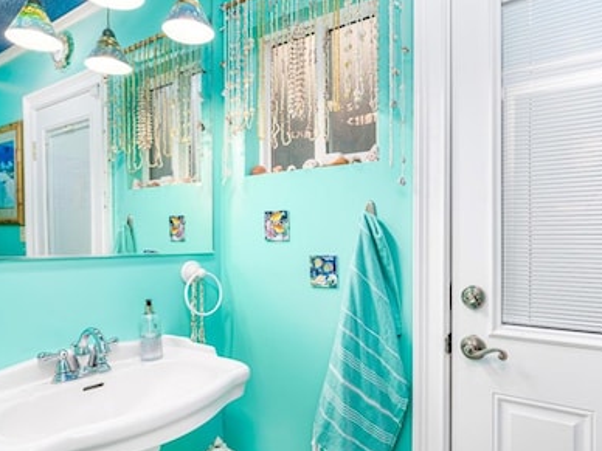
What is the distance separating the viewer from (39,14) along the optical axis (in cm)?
123

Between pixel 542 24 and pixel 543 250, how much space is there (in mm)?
579

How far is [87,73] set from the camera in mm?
1375

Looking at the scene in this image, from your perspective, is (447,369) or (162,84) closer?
(447,369)

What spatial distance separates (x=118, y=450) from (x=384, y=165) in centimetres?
99

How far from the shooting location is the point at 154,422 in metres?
0.96

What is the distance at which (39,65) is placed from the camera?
1265 millimetres

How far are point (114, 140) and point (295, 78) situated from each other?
63cm

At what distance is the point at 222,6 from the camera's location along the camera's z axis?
168 centimetres

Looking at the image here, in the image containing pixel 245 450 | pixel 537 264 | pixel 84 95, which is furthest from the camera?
pixel 245 450

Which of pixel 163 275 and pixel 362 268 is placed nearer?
pixel 362 268

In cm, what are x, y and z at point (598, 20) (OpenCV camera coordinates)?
(72, -49, 104)

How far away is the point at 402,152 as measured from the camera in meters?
1.26

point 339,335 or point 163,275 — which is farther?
point 163,275

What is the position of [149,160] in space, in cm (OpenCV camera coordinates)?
(-52, -22, 155)

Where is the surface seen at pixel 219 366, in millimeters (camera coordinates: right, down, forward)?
(-244, 429, 1304)

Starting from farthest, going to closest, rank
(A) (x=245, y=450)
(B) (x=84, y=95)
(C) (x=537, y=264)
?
1. (A) (x=245, y=450)
2. (B) (x=84, y=95)
3. (C) (x=537, y=264)

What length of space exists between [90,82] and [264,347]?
105 cm

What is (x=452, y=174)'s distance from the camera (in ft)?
3.95

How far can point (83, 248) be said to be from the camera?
1.34m

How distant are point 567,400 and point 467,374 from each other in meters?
0.24

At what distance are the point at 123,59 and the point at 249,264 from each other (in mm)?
796

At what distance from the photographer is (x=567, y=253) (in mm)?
1059
